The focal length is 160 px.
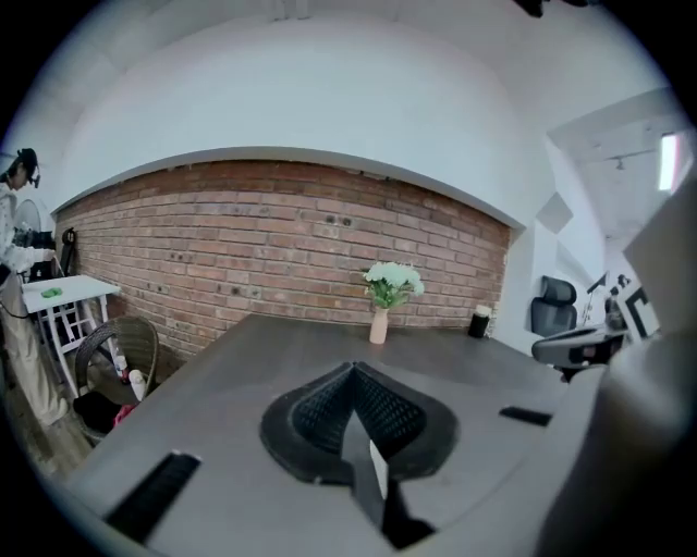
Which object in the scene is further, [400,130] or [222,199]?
[222,199]

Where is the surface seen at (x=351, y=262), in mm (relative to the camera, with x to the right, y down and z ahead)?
(-1, -69, 705)

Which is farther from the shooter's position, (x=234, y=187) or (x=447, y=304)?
(x=447, y=304)

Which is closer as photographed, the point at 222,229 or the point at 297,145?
the point at 297,145

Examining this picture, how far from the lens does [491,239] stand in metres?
0.809

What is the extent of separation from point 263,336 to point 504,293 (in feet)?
4.423

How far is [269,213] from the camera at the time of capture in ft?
2.079

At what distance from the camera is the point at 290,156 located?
0.547m

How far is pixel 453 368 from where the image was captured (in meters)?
0.431

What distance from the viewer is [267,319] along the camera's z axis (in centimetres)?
62.7

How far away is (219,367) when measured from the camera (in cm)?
29.9

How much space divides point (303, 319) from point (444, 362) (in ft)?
1.892

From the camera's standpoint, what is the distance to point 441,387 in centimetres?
34.2

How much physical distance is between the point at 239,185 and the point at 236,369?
0.734m

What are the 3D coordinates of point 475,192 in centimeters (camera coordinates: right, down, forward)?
(57.7, -40.6, 60.8)

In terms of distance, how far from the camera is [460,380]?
0.368 m

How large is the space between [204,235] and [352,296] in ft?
2.450

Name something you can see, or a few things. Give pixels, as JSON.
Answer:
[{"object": "case", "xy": [378, 470]}]
